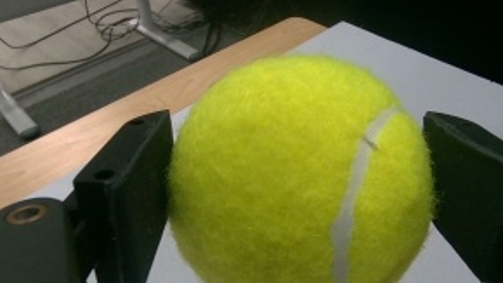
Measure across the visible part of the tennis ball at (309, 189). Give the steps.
True size ~ 6.6 cm
Opposite edges: (170, 189), (432, 189)
Size in the image = 432 - 170 = 262 px
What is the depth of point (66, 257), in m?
0.062
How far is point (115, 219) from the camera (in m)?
0.076
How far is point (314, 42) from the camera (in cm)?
57.8
